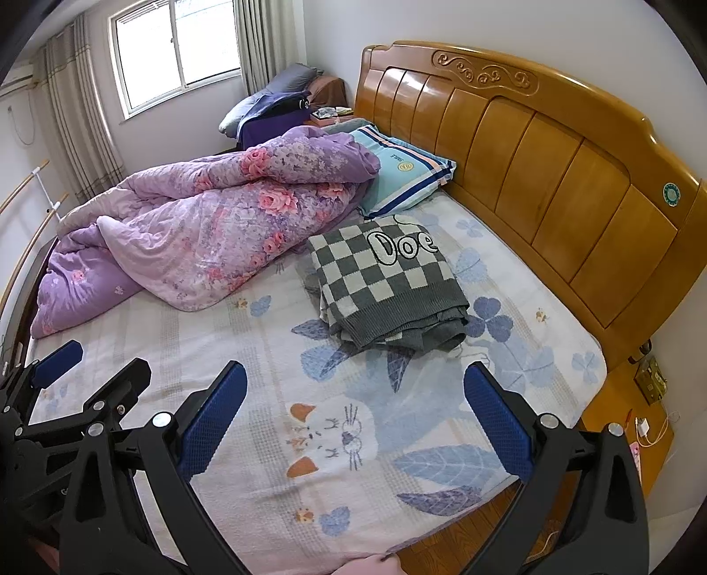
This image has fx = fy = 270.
I'm wondering how far the wooden headboard at (553, 164) is from pixel (549, 342). (in cm) A rough figure will do. Tell me briefly. Roughly 52 cm in a straight line.
depth of pixel (214, 90) relative to the wooden headboard at (553, 164), how much more
(in cm) A rough figure will do. Tell me briefly. Roughly 170 cm.
Next: pixel (549, 342) or pixel (443, 467), which is closer to the camera? Answer in a sentence. The nearer one is pixel (443, 467).
How far away does pixel (423, 244) sit from the point where this was shot in cm? A rough figure will do. Answer in a sentence. It's about 68 cm away.
How far from the camera would you say pixel (446, 388) is in cm? A rough figure will do. Answer in a sentence. It's 54 cm away.
am i right that pixel (469, 476) is further from camera than pixel (519, 382) Nope
How long would a straight line from pixel (469, 476) to pixel (423, 244) be in cm? A rough figure will do. Tell me briefly. Roughly 56 cm.
